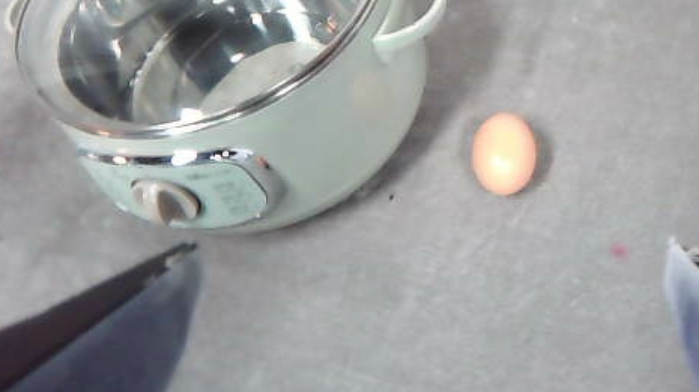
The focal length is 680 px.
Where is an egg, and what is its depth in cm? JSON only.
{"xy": [505, 153], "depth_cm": 43.5}
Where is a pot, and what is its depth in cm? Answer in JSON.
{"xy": [227, 42], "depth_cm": 52.0}
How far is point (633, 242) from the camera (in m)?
0.423
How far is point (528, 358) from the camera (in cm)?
39.4
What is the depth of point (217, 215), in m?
0.402
